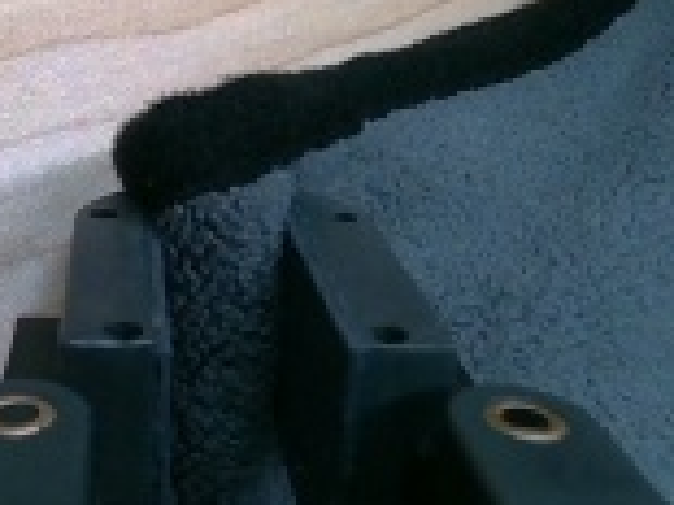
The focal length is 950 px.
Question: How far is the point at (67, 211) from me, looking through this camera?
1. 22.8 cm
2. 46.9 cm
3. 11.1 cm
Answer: 3

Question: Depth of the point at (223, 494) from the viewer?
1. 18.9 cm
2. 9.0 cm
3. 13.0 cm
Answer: 2

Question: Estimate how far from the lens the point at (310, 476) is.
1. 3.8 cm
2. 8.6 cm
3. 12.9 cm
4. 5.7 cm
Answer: 2

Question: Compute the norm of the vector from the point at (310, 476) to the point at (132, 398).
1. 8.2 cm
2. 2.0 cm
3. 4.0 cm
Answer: 2

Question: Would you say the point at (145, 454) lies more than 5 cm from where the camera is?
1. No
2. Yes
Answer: 2

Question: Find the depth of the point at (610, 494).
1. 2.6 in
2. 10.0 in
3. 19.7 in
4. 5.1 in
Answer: 1

